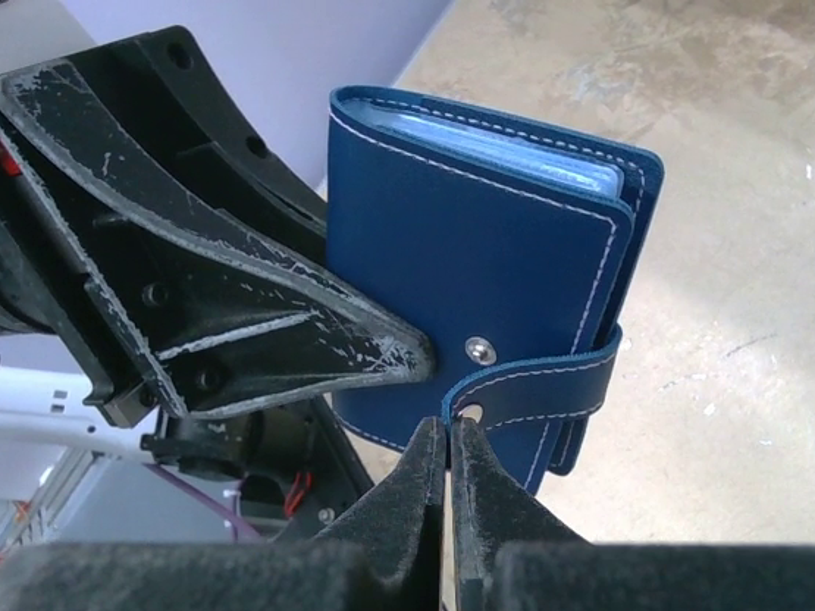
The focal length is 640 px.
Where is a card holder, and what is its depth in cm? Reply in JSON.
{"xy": [492, 206], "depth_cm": 13.8}
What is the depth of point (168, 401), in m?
0.188
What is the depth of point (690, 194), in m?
0.428
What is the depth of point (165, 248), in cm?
17.3
